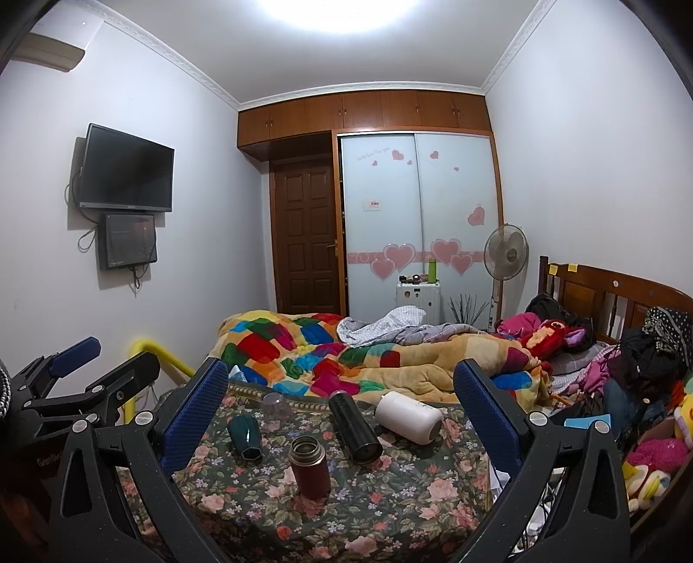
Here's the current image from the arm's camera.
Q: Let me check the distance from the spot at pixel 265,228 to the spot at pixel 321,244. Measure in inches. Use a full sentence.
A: The spot at pixel 265,228 and the spot at pixel 321,244 are 28.4 in apart.
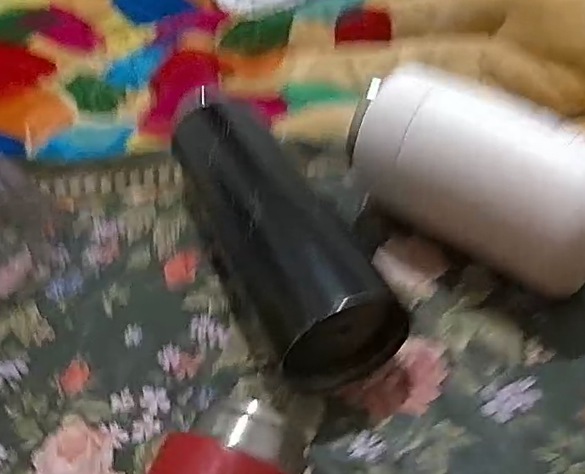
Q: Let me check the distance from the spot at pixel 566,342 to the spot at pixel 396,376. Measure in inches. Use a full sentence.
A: The spot at pixel 566,342 and the spot at pixel 396,376 are 3.7 in apart.
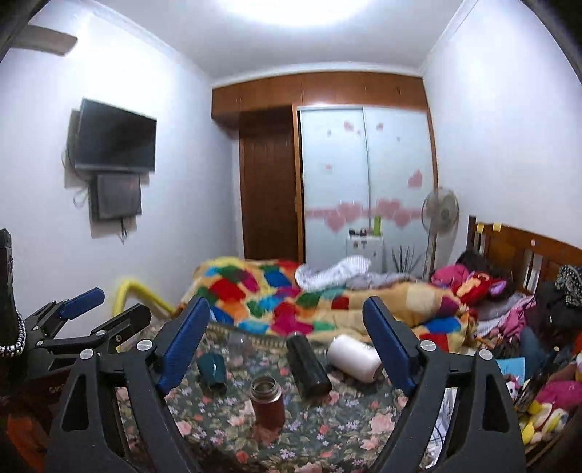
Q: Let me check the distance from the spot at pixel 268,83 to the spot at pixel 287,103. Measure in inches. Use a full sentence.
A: The spot at pixel 268,83 and the spot at pixel 287,103 are 14.8 in apart.
